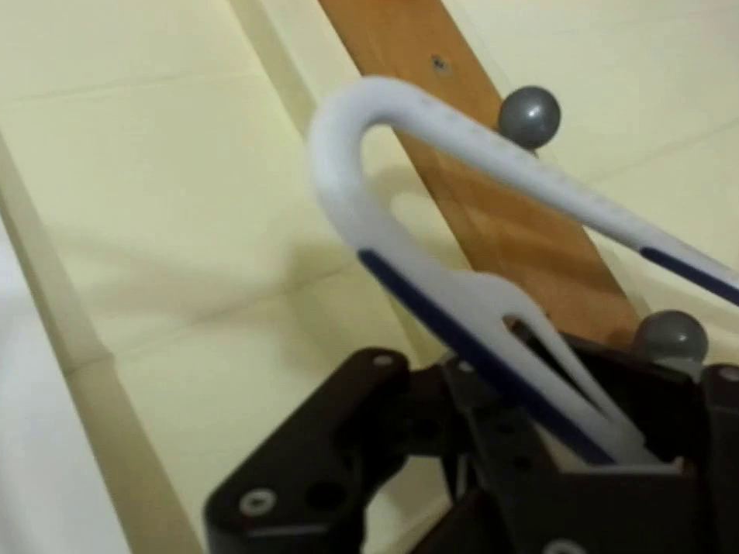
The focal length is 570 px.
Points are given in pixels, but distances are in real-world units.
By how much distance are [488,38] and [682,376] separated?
0.22 meters

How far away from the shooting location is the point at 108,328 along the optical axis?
6.63 inches

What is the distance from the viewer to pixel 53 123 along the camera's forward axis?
0.19 meters

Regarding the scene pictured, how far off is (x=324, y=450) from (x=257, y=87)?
16.1 centimetres

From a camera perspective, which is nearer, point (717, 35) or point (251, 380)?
point (251, 380)

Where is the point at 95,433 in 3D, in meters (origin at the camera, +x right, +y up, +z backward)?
(-0.071, -0.041, -0.156)

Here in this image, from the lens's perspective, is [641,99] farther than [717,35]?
No

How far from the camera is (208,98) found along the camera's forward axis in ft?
0.69

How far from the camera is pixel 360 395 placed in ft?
0.37

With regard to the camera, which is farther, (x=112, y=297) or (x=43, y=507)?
(x=112, y=297)

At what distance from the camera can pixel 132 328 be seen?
6.71 inches

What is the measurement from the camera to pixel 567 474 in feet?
0.28

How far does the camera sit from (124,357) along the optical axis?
0.17 meters

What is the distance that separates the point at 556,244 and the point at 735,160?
0.738 feet

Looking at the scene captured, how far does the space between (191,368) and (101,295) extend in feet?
0.11

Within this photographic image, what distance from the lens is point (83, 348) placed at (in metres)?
0.16

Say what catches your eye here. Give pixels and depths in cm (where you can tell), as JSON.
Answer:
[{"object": "dark strips", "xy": [488, 368], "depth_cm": 11.1}, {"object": "white hanger", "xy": [478, 146]}]

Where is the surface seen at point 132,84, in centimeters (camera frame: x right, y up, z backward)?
(-8.0, 6.6, -20.2)
